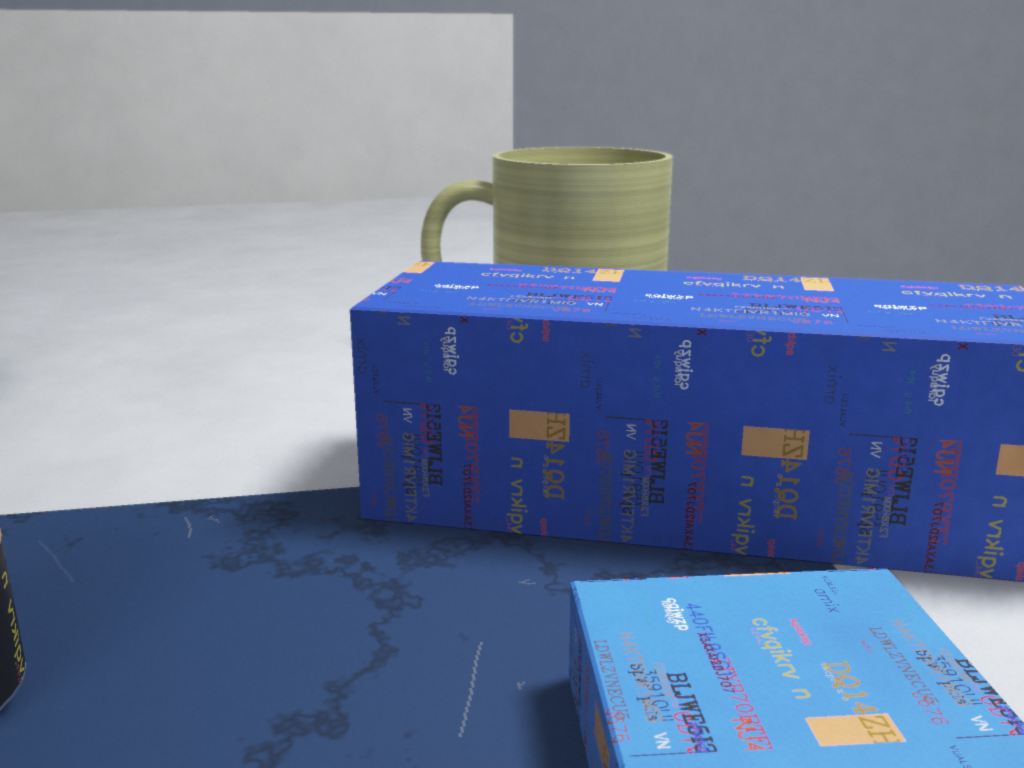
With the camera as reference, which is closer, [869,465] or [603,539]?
[869,465]

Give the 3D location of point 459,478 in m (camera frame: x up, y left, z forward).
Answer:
(-0.030, 0.017, 0.307)

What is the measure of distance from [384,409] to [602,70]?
2726 millimetres

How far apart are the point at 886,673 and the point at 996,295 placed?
0.163 meters

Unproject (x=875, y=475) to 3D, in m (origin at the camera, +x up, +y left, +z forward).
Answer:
(-0.026, -0.105, 0.280)

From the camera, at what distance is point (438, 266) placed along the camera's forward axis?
0.352 meters

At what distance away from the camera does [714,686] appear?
0.628 ft

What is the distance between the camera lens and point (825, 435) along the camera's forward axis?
279mm

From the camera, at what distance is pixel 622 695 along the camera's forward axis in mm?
189

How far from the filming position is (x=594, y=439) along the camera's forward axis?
0.964ft

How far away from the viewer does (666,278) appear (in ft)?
1.093

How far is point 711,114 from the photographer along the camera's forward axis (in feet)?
9.303

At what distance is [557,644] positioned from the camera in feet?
0.828

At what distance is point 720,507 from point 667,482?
1.7 centimetres

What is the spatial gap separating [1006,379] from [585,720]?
14.9cm

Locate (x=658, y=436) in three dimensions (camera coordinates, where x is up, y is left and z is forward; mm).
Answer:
(-16, -44, 289)

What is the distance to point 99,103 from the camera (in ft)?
3.044

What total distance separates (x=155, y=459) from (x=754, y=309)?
0.744 ft

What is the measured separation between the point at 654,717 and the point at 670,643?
25 mm

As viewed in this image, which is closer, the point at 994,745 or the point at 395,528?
the point at 994,745

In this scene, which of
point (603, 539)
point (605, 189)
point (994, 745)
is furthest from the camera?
point (605, 189)

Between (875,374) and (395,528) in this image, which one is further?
(395,528)

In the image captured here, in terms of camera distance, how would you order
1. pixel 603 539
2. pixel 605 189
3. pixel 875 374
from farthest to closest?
pixel 605 189
pixel 603 539
pixel 875 374
